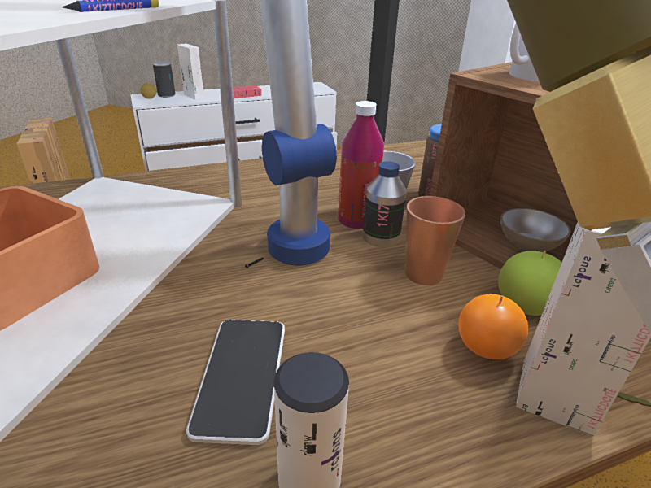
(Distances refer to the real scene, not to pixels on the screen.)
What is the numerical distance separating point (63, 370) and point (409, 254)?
0.43m

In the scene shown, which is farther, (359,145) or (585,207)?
(359,145)

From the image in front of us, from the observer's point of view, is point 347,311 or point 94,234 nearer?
point 347,311

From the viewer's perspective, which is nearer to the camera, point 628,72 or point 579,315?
point 628,72

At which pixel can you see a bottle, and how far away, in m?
(384, 206), 0.666 m

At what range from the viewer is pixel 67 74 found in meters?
0.75

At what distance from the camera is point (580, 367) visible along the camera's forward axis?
40.5 cm

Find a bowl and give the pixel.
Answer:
(534, 228)

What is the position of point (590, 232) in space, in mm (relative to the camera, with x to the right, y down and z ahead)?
(203, -9, 346)

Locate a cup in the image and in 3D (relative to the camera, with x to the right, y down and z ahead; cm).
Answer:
(430, 237), at (13.4, -0.8, 57.5)

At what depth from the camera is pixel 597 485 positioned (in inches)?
49.44

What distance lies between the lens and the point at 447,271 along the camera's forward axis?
25.84 inches

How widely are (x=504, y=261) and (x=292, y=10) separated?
1.456ft

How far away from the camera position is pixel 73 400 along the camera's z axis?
0.45 m

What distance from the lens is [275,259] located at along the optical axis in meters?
0.67

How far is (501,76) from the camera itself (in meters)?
0.62

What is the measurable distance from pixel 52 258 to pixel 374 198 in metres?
0.43

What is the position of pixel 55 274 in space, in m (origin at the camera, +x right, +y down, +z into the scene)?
(-0.332, 0.038, 0.556)

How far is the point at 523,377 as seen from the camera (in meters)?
0.47

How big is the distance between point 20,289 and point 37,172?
1417mm

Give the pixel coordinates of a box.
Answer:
(582,341)
